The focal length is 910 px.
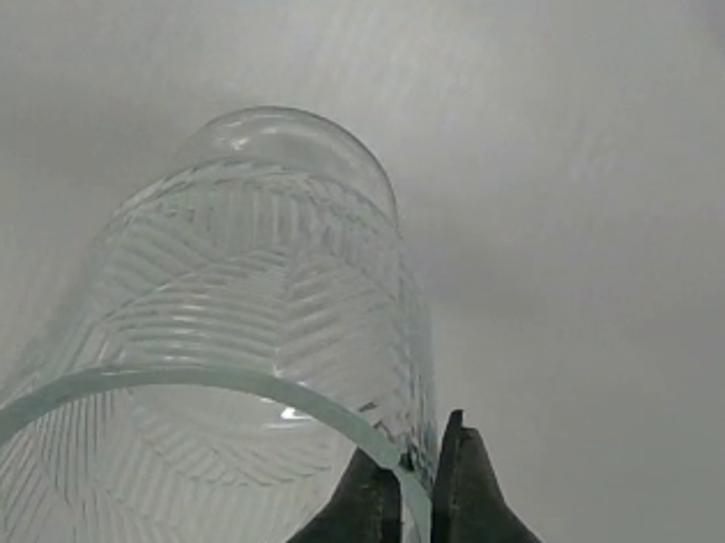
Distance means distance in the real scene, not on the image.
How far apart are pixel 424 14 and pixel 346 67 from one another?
1.08 inches

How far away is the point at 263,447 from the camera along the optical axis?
0.192 m

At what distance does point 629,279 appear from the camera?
0.298 metres

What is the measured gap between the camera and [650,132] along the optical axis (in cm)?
28.7

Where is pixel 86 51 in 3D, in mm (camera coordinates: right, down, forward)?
(-72, -58, 253)

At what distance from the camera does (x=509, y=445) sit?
0.304m

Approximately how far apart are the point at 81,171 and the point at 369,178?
8.0 centimetres

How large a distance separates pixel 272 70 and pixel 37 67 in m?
0.061

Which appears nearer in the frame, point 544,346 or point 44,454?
point 44,454

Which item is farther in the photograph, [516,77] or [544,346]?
[544,346]

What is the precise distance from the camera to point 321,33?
0.859 feet

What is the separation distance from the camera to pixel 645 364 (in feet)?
1.005

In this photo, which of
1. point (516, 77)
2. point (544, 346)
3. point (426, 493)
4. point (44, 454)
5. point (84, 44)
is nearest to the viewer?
point (426, 493)

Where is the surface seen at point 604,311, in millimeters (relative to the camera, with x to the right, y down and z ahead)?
(82, 14, 299)

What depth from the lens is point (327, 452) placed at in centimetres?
19.4

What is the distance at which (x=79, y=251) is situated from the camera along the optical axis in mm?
264

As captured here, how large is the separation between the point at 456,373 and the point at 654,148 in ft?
0.321

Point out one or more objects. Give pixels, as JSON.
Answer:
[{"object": "wine glass", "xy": [196, 401]}]
